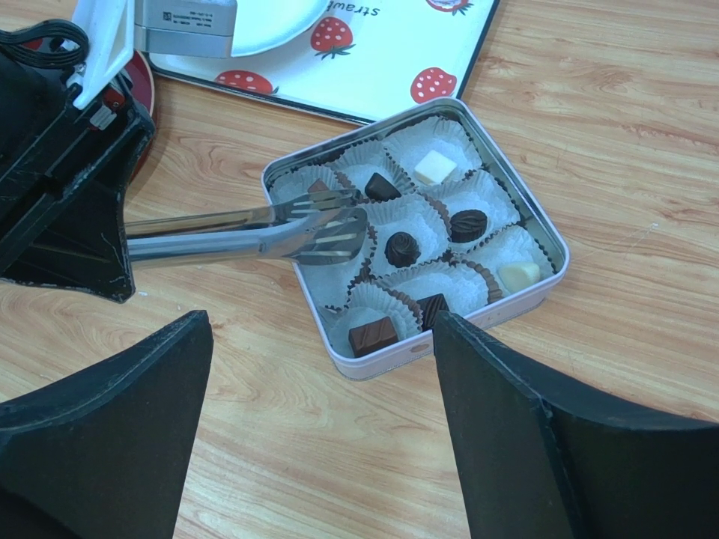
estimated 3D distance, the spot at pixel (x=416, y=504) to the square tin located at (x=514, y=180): 250 mm.
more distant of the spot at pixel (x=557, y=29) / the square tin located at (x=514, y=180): The spot at pixel (x=557, y=29).
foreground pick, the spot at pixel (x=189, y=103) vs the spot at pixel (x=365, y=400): The spot at pixel (x=365, y=400).
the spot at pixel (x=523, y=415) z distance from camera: 81 mm.
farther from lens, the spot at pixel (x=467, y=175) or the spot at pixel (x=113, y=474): The spot at pixel (x=467, y=175).
